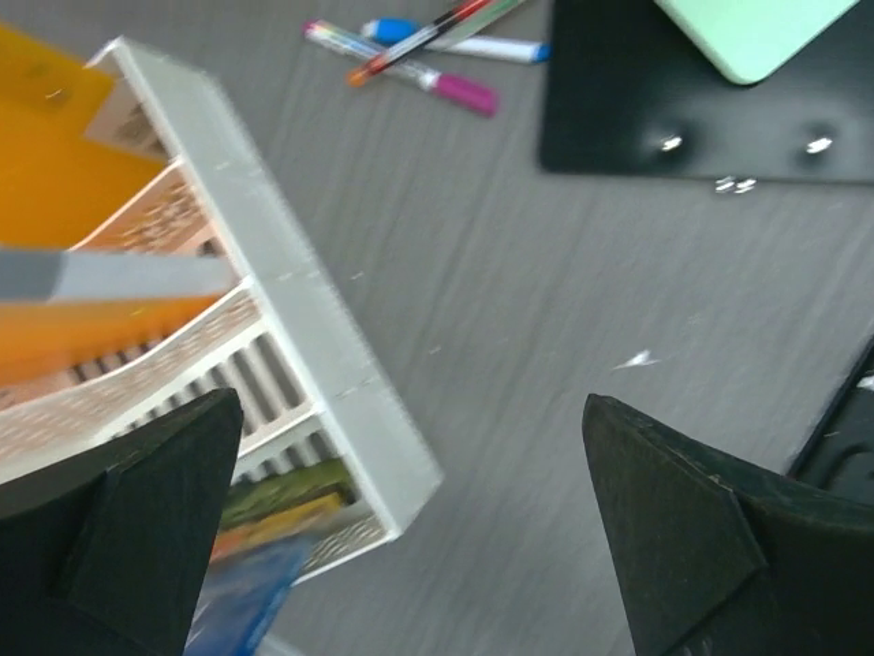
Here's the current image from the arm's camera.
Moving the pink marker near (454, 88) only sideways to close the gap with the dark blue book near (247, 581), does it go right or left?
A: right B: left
B: left
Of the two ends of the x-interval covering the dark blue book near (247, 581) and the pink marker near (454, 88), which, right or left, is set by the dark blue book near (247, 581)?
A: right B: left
B: left
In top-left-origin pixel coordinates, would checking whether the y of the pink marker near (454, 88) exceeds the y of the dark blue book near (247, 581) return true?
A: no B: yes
A: no
